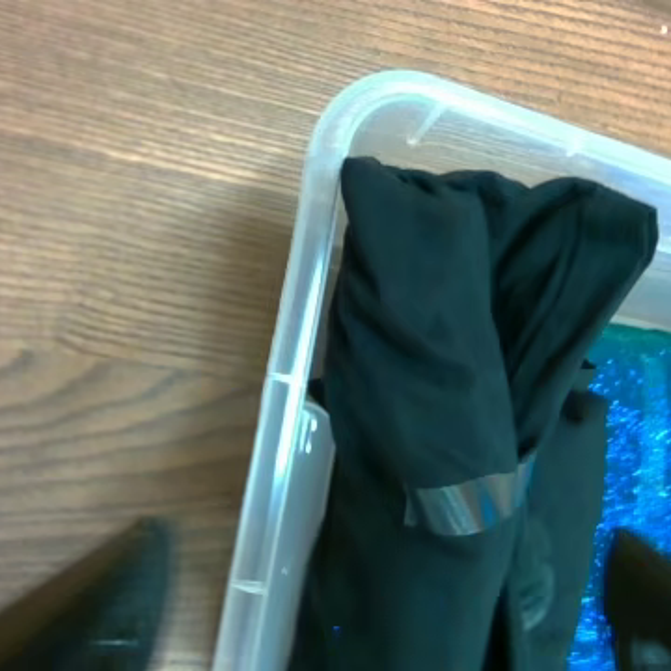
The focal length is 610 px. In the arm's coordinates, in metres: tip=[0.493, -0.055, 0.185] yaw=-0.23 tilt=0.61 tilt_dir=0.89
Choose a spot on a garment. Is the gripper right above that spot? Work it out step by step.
Garment: pixel (494, 263)
Spot straight below the gripper: (304, 487)
Gap right in the image ≈ 0.052 m
Gap up in the image ≈ 0.062 m
Image right, in the arm's axes = (cos(yaw), sin(yaw)) = (cos(-0.23), sin(-0.23)) = (0.974, -0.228)
Image up, in the arm's axes = (-sin(yaw), cos(yaw)) = (0.228, 0.974)
Move = gap right × image right + gap up × image up = 0.052 × (0.974, -0.228) + 0.062 × (0.228, 0.974) = (0.065, 0.049) m
Goal = tip + move = (0.493, -0.055) + (0.065, 0.049) = (0.558, -0.006) m
Distance to move = √(0.065² + 0.049²) = 0.081 m
Lined up (within 0.02 m)? 0.081 ≥ 0.02, so no
